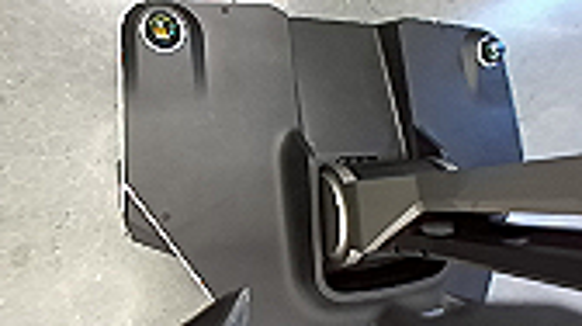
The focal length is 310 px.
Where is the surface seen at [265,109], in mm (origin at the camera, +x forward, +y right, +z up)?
(425, -35, 73)

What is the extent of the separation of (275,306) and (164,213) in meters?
0.18

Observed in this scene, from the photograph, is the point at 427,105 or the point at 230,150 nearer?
the point at 230,150

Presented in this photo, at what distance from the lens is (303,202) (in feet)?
1.29

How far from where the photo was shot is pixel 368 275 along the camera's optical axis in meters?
0.44

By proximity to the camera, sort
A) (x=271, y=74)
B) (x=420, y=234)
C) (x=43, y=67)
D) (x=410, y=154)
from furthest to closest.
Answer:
1. (x=43, y=67)
2. (x=410, y=154)
3. (x=271, y=74)
4. (x=420, y=234)

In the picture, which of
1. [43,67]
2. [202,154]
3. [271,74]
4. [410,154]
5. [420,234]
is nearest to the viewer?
[420,234]

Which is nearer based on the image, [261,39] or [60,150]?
[261,39]

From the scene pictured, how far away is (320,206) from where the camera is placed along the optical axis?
1.264 feet

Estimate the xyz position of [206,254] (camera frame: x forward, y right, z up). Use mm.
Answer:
(375, -101, -110)

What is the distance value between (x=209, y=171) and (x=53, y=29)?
52.1 cm

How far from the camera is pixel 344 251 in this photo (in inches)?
14.03

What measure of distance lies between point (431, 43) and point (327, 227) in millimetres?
383

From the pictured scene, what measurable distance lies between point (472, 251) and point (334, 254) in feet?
0.48

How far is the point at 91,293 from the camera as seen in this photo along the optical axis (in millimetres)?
640

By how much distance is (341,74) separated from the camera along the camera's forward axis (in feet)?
1.71

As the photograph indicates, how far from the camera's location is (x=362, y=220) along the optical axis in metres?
0.33

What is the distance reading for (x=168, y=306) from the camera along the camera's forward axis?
68.5 cm

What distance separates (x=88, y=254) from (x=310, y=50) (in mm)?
589

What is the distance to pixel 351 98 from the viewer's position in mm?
515

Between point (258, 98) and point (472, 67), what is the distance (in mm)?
402

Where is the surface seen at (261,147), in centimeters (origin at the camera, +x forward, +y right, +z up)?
(41.3, -3.9, 2.1)

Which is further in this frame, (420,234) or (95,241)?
(95,241)
